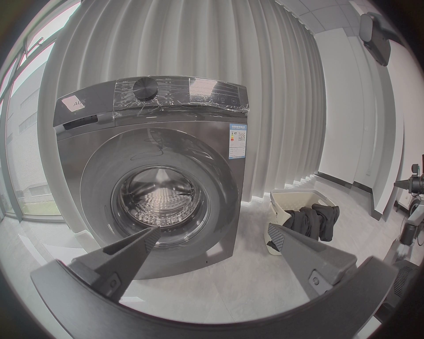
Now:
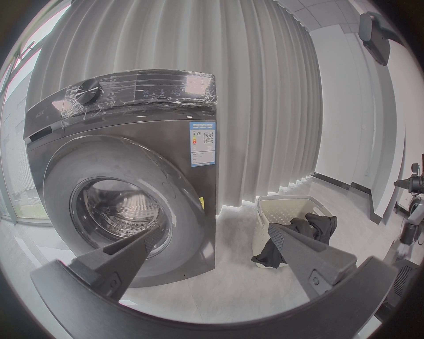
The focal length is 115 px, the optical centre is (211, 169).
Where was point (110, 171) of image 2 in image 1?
[166, 159]
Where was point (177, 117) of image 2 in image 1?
[220, 119]
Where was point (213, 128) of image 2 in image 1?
[245, 129]
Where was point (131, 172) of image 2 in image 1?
[187, 161]
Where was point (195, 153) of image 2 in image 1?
[232, 148]
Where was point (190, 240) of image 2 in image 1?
[223, 221]
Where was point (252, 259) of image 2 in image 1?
[268, 244]
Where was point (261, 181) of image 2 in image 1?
[269, 179]
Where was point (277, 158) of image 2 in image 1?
[284, 157]
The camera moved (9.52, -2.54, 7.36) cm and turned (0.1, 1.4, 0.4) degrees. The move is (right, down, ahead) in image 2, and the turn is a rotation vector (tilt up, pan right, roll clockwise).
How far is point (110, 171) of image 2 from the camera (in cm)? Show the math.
Same point in image 1: (166, 159)
Lens distortion: too large to triangulate
Estimated depth ≈ 18.9 cm
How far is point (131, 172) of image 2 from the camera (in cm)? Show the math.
Same point in image 1: (187, 161)
Lens distortion: too large to triangulate
Estimated depth ≈ 20.7 cm
